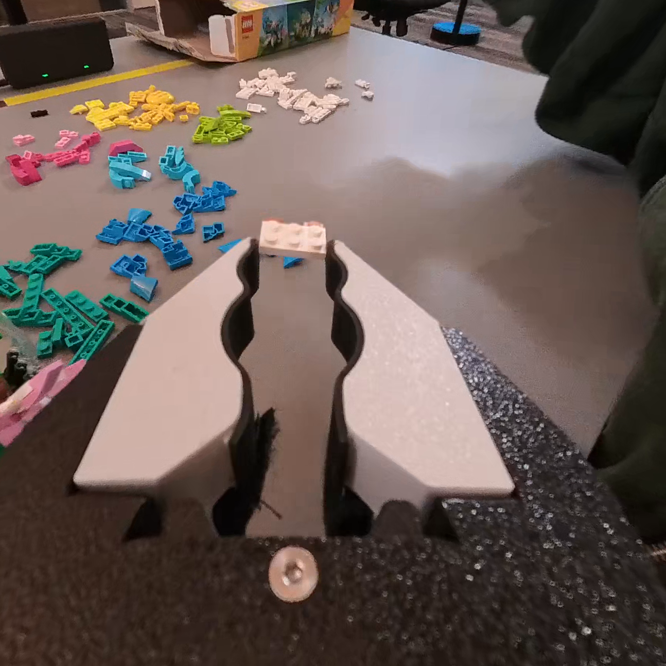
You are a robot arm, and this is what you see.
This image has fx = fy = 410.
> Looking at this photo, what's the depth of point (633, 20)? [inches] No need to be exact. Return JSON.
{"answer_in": 12}
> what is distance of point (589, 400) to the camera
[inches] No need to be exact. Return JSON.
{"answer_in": 9}
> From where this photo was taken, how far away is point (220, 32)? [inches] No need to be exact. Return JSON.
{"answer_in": 20}
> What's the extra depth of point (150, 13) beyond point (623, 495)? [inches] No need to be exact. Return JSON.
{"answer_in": 117}
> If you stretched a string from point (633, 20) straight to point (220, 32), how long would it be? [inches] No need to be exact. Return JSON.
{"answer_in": 18}
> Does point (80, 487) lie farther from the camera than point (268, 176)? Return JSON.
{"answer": false}
